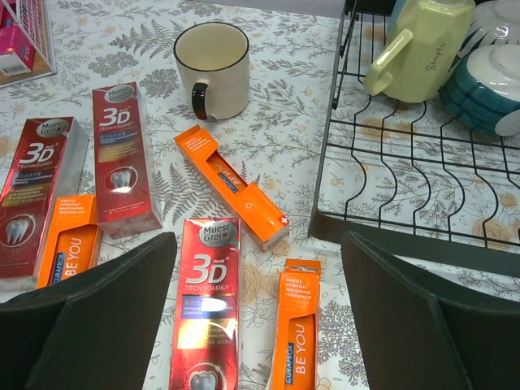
Would at least one of these be false in the camera view: 'the cream mug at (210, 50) is right of the gripper', 'the gripper is left of the cream mug'? -> yes
To measure how far the cream mug is from the gripper, holding the tape's zero end at the gripper, which way would the tape run as seen from the camera, right or left? -> left
